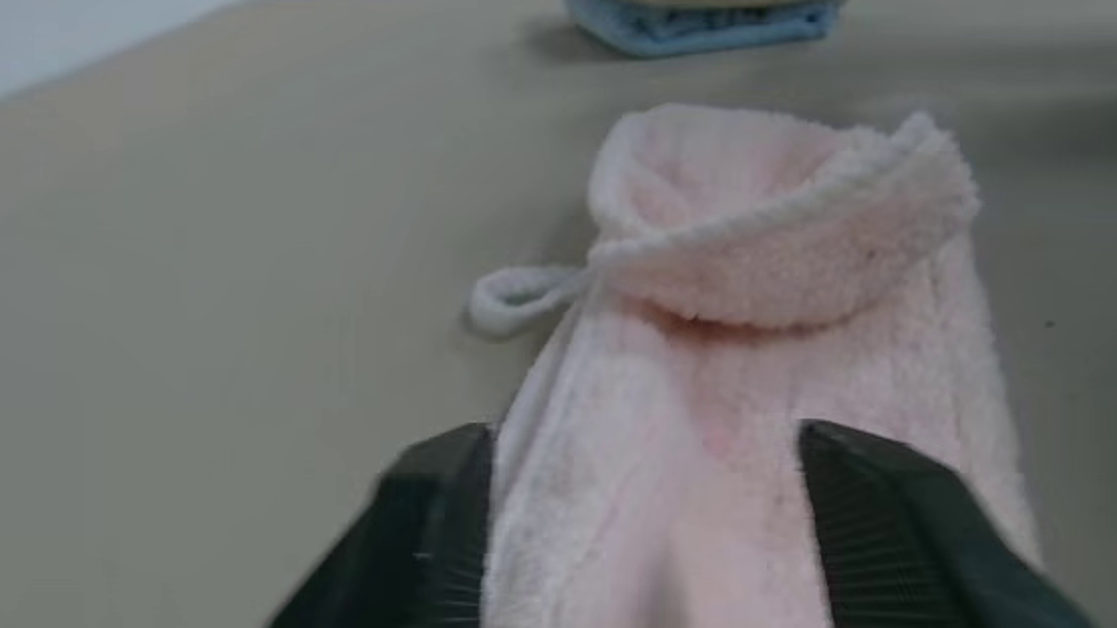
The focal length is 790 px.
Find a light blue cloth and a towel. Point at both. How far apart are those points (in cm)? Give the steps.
Light blue cloth: pixel (647, 33), depth ≈ 47.7 cm
Towel: pixel (777, 276), depth ≈ 19.2 cm
Offset in the image plane ≈ 18.7 cm
Depth offset = 47.7 - 19.2 = 28.5 cm
Straight-line distance = √(offset in the image plane² + depth offset²) = √(18.7² + 28.5²) = 34.1 cm
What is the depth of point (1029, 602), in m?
0.064
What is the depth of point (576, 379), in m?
0.174
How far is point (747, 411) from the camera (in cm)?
17.9
